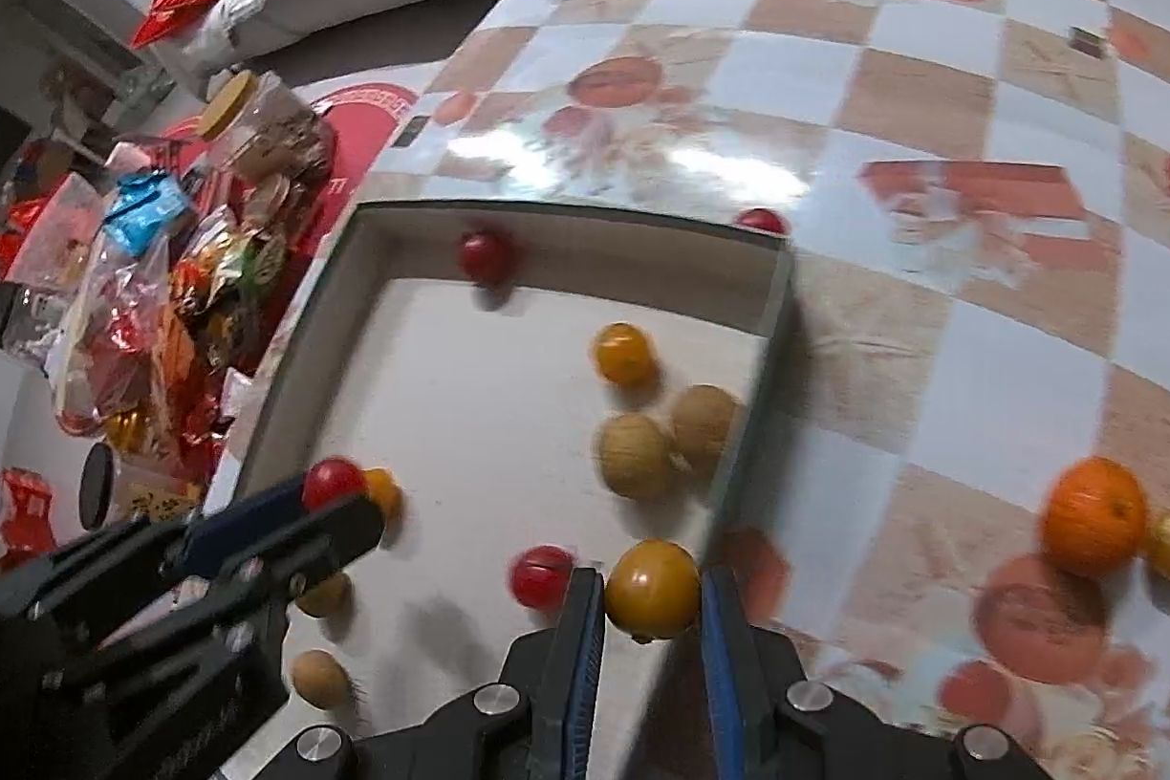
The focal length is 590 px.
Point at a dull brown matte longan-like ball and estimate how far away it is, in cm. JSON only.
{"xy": [633, 453], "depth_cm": 17.8}
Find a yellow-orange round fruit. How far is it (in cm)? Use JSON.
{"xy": [1094, 509], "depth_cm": 13.1}
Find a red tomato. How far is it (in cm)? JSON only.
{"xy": [330, 479], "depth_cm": 15.8}
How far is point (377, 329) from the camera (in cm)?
26.0
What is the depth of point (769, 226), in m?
0.196
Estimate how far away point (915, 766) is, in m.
0.067
